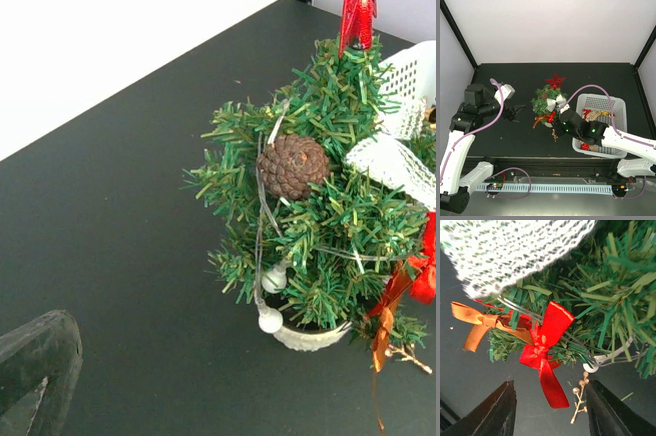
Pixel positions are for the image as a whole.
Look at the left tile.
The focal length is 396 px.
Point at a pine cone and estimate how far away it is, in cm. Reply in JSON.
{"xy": [293, 164], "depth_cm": 20.8}
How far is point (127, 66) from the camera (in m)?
0.670
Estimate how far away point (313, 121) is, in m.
0.226
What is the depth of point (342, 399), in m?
0.370
